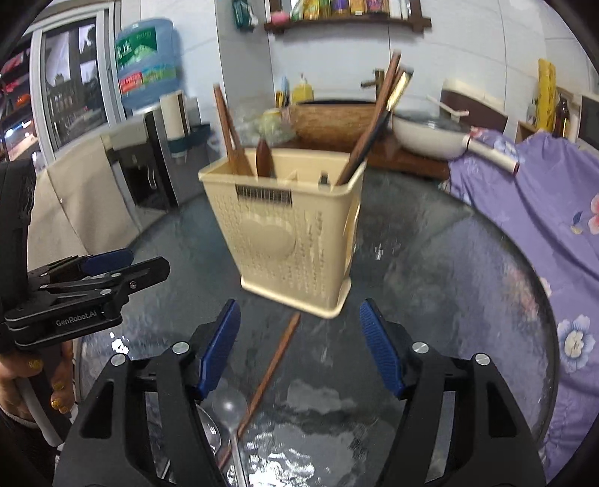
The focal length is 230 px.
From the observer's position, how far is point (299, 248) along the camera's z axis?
7.66 inches

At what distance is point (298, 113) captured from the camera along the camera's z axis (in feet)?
2.26

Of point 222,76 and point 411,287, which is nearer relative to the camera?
point 411,287

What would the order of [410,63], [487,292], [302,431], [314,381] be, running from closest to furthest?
[302,431], [314,381], [487,292], [410,63]

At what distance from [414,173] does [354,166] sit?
550 millimetres

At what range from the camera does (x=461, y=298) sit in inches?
9.32

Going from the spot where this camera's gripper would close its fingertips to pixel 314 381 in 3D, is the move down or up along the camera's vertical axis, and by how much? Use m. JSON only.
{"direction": "down", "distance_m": 0.096}

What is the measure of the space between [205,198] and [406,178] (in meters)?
0.49

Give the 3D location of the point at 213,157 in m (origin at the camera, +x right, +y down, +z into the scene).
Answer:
(-0.383, -0.377, 0.933)

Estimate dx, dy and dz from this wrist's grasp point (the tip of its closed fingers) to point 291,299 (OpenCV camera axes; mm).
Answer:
(-10, 30, 129)

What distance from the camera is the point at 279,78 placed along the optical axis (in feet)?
3.15

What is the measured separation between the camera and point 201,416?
0.16m

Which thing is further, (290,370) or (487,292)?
(487,292)

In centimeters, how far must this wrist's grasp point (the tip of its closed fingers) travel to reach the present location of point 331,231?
6.2

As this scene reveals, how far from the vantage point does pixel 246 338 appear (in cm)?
23.1

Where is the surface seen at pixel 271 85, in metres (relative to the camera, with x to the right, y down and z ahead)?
(-0.138, -0.798, 0.981)

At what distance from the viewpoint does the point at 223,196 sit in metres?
0.20

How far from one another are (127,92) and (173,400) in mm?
1001

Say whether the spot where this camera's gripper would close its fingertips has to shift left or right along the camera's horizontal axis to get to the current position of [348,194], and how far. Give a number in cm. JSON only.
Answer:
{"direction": "right", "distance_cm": 3.2}

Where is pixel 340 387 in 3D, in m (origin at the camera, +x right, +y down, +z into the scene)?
(0.039, 0.136, 0.181)

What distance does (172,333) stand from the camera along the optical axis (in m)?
0.24

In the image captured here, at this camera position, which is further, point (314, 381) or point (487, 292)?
point (487, 292)

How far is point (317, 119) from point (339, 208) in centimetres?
62.5

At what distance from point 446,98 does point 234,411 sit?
1051 millimetres

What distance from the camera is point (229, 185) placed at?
7.22 inches

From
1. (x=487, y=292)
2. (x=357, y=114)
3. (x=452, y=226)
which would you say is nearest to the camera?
(x=487, y=292)

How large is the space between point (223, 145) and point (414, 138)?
0.70 metres
